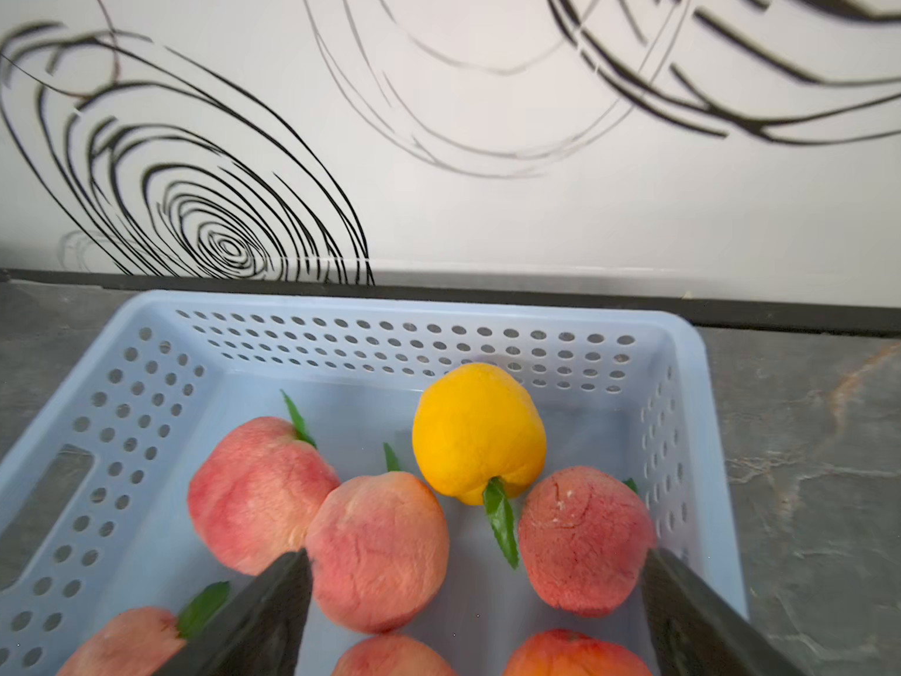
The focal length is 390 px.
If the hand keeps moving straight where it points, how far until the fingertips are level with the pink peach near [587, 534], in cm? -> About 5 cm
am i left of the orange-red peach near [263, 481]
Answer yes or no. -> No
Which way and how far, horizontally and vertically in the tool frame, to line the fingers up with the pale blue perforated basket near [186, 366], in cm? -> Left by 21 cm, down by 5 cm
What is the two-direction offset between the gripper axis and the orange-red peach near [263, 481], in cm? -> Left by 11 cm, down by 6 cm
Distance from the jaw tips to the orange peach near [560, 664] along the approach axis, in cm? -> About 2 cm
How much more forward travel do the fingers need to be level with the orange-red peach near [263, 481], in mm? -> About 82 mm
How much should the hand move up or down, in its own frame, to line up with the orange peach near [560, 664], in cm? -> Down by 8 cm
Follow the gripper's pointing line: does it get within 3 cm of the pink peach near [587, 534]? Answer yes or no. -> No
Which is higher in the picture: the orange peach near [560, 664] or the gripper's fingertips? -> The gripper's fingertips
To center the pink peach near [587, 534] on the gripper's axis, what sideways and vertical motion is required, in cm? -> Right by 5 cm, down by 5 cm
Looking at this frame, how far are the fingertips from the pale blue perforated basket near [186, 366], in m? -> About 0.29 m
